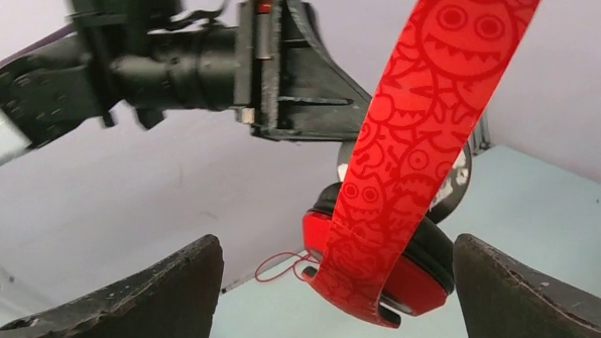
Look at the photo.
In image terms, is the needed movement of the black ear cup near (430, 246) to the left or to the right to align it with the gripper?
=> left
Hey, can you tell me whether the gripper is to the left of the red headset near (382, 249)?
=> yes
Does forward motion of 0.49 inches put the gripper's fingertips on the far side of the point level with the black ear cup near (430, 246)?
=> no
